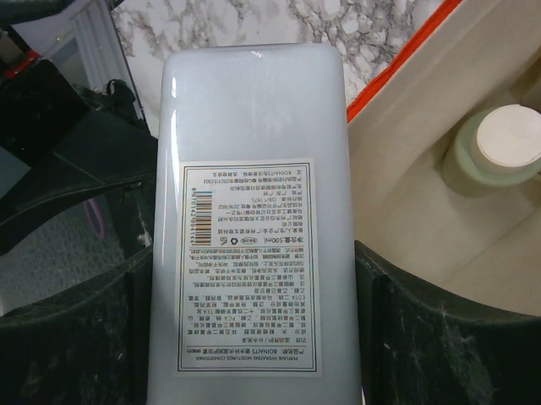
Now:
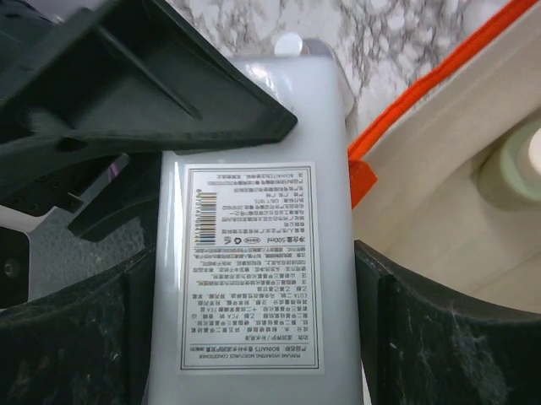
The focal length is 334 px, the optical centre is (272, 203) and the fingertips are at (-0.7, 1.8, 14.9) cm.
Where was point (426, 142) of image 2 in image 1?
[379, 139]
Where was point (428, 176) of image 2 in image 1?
[387, 172]
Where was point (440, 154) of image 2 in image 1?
[396, 150]
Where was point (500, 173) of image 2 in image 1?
[457, 163]
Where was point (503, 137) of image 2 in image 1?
[456, 129]
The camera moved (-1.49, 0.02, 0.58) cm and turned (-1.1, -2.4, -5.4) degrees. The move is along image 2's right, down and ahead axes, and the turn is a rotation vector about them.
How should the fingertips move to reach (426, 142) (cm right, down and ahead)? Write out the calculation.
Same point in image 1: (379, 139)
Lens distortion: small
With the camera's turn undone = (379, 139) rotated by (1.1, 2.4, 5.4) degrees = (401, 143)
Shift in x = 401 - 426 = -25 px
Pixels from centre = 401 - 272 = 129 px
Depth = (focal length × move right - pixels from centre × move ahead) / shift = (334 × (-1.49) - 129 × 0.58) / (-25) = (-497.66 - 74.82) / (-25) = -572.48 / (-25) = 22.9 cm
Right of the camera ≈ 10.7 cm
Down from the camera ≈ -4.3 cm
From the fingertips = (right, down, depth) - fingertips = (10.7, -4.3, 22.9) - (-0.7, 1.8, 14.9) = (11.4, -6.1, 8.0) cm
Between the fingers? no
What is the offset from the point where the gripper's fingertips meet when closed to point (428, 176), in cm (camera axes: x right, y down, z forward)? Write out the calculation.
Same point in image 1: (387, 172)
Lens distortion: small
With the camera's turn undone = (387, 172) rotated by (1.1, 2.4, 5.4) degrees = (406, 177)
Shift in x = 406 - 428 = -22 px
Pixels from centre = 406 - 272 = 134 px
Depth = (focal length × move right - pixels from centre × move ahead) / shift = (334 × (-1.49) - 134 × 0.58) / (-22) = (-497.66 - 77.72) / (-22) = -575.38 / (-22) = 26.2 cm
Right of the camera = (x - centre x) × depth / focal length = (428 - 272) × 26.2 / 334 = 12.2 cm
Down from the camera = (y - centre y) × depth / focal length = (176 - 203) × 26.2 / 334 = -2.1 cm
From the fingertips = (right, down, depth) - fingertips = (12.2, -2.1, 26.2) - (-0.7, 1.8, 14.9) = (12.9, -3.9, 11.3) cm
Between the fingers? no
